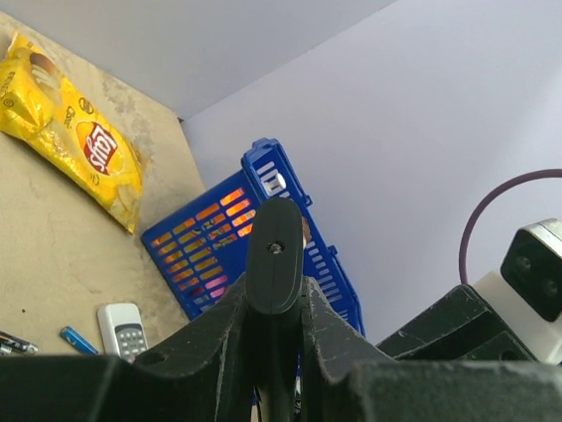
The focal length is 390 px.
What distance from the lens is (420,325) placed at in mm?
207

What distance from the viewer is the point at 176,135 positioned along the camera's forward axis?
86.2cm

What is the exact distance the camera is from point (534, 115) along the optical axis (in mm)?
748

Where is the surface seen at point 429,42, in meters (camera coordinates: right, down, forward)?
(0.320, -0.364, 0.821)

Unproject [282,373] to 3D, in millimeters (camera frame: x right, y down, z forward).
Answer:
(0, 47, 109)

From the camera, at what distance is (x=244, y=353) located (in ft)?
0.353

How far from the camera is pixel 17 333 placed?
348 millimetres

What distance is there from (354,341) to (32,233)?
42.3 centimetres

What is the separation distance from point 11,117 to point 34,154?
0.161 ft

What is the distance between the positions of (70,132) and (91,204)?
0.092 metres

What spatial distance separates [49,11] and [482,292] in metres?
0.643

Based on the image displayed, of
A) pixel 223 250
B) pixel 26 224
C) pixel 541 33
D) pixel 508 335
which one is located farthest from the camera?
pixel 541 33

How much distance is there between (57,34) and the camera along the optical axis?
59.4 cm

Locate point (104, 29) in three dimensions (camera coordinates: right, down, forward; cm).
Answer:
(-27.6, -28.5, 62.2)

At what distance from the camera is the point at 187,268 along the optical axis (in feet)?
1.869

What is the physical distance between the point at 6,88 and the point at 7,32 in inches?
6.02

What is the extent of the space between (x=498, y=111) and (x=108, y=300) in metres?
0.780

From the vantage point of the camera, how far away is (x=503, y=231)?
74.6 centimetres

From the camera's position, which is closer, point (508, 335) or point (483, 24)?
point (508, 335)

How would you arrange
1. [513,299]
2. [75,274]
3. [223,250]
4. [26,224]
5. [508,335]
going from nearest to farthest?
[508,335] → [513,299] → [26,224] → [75,274] → [223,250]

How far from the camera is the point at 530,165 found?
74.3cm

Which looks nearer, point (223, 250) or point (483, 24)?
point (223, 250)

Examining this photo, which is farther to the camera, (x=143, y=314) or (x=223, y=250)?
(x=223, y=250)
